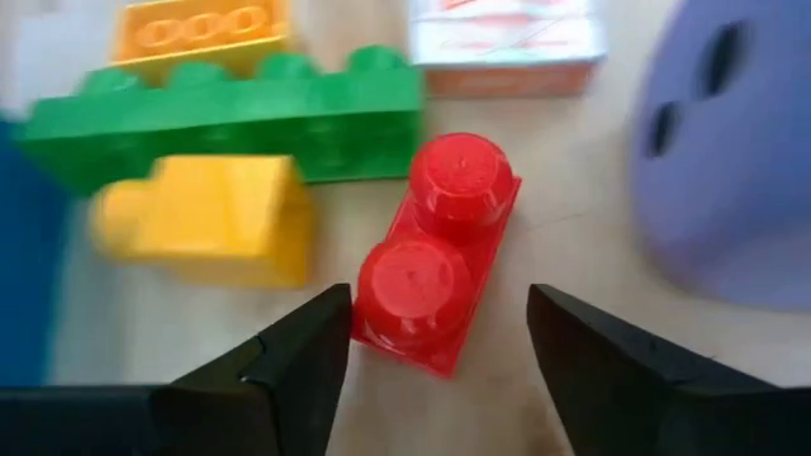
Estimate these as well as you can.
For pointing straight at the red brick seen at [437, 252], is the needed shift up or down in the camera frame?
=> up
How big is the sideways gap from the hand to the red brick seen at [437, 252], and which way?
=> 3mm left
